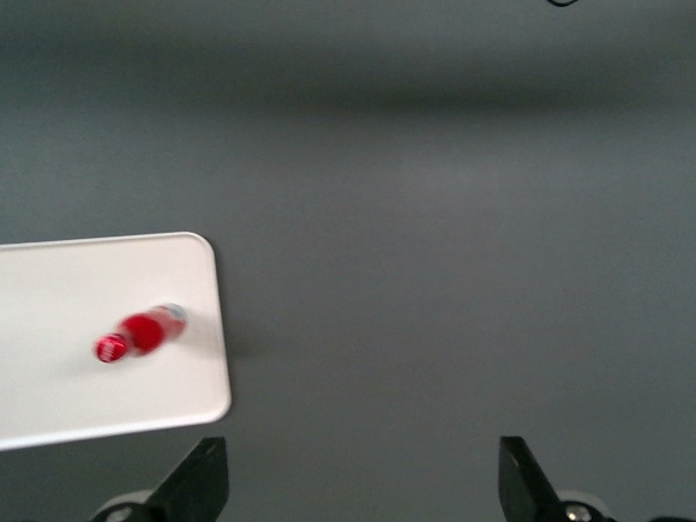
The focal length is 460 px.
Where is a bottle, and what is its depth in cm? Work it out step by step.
Position in the image: (139, 334)
Edges: (131, 315), (149, 352)
Span in pixels = √((149 - 131)² + (352 - 315)²) = 41 px
Real span ≈ 4.6 cm
Distance = focal length × real span / span in pixels = 460 × 4.6 / 41 = 51.6 cm
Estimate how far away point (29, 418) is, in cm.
60.0
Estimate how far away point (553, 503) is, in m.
0.101
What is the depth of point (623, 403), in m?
0.755
